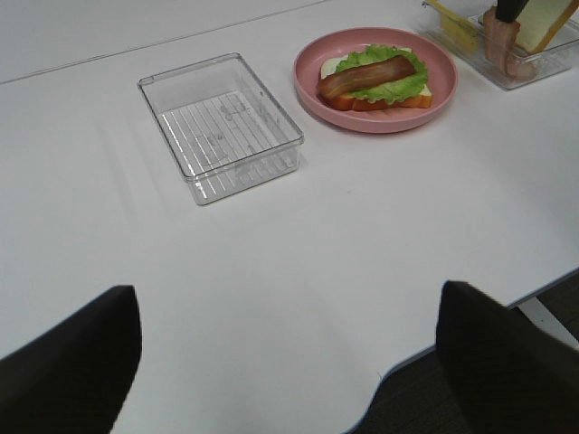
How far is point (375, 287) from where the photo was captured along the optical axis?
1.317ft

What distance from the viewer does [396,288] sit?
39.9cm

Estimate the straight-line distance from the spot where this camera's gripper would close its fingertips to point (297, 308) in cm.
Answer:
27.7

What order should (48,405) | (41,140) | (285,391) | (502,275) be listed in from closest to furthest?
(48,405) < (285,391) < (502,275) < (41,140)

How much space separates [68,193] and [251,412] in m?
0.31

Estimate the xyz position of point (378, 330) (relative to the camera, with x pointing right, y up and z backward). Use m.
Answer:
(0.076, -0.111, -0.374)

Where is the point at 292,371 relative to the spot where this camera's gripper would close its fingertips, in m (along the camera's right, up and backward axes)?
(0.004, -0.106, -0.234)

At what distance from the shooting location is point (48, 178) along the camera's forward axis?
0.50 m

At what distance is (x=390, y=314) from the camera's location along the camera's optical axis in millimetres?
384

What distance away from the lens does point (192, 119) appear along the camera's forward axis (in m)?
0.57

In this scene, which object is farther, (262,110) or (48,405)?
(262,110)

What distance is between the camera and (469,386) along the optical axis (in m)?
0.10

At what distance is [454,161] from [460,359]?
0.43 metres

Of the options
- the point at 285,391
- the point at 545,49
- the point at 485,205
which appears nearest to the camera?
the point at 285,391

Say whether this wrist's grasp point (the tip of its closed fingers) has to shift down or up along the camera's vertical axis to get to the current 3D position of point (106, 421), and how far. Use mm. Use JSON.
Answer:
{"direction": "down", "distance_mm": 18}

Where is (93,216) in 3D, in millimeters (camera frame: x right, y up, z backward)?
(-201, -20, -466)

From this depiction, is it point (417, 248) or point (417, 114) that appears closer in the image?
point (417, 248)

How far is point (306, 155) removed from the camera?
517 mm

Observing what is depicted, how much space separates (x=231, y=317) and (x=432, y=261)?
7.55 inches

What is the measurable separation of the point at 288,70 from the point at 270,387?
0.43 m

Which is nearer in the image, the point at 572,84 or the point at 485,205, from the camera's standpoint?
the point at 485,205

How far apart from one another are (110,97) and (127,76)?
4.9 cm

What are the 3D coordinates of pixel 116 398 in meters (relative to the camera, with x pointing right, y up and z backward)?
(-0.040, -0.047, -0.105)

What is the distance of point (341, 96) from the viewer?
554 millimetres

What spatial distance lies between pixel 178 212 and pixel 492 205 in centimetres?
32.3

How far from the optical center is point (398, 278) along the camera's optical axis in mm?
406

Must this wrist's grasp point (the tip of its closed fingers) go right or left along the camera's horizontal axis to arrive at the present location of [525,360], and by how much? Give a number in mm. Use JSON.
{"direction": "right", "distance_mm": 44}
